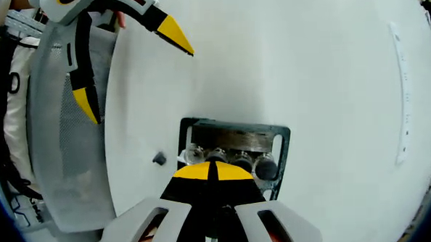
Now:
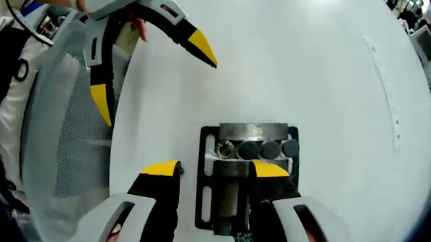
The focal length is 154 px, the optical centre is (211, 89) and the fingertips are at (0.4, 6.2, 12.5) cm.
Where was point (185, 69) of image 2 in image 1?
[168, 54]
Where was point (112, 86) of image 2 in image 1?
[93, 85]
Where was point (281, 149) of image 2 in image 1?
[255, 164]
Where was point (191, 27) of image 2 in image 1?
[162, 14]
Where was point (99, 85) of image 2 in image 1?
[79, 89]
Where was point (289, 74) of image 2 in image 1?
[292, 59]
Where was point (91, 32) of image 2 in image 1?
[64, 37]
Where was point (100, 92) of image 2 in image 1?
[81, 96]
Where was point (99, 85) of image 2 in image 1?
[79, 90]
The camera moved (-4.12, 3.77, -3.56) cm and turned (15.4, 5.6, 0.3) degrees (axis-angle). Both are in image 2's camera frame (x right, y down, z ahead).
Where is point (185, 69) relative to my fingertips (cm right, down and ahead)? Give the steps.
In image 1: (168, 54)
Lens distortion: small
With the camera's turn undone = (168, 54) rotated by (-15.4, -5.6, -0.3) degrees = (152, 96)
Shift in x = 152 - 185 = -33 px
Pixels from centre = 152 - 211 = -59 px
Depth = (focal length * move right - pixels from centre * move ahead) / shift = (154 * (-4.12) - (-59) * (-3.56)) / (-33) = (-634.48 - 210.04) / (-33) = -844.52 / (-33) = 25.6 cm
Right of the camera = (x - centre x) * depth / focal length = (185 - 211) * 25.6 / 154 = -4.3 cm
Down from the camera = (y - centre y) * depth / focal length = (69 - 89) * 25.6 / 154 = -3.3 cm
From the fingertips = (right, down, depth) - fingertips = (-4.3, -3.3, 25.6) - (0.4, 6.2, 12.5) = (-4.7, -9.5, 13.1) cm
Between the fingers? no
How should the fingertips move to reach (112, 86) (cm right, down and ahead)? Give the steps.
In image 1: (93, 85)
Lens distortion: too large to triangulate
Depth ~ 15.3 cm
Right of the camera ~ -11.6 cm
Down from the camera ~ -0.3 cm
From the fingertips = (right, down, depth) - fingertips = (-11.6, -0.3, 15.3) - (0.4, 6.2, 12.5) = (-12.0, -6.5, 2.8) cm
Between the fingers? no
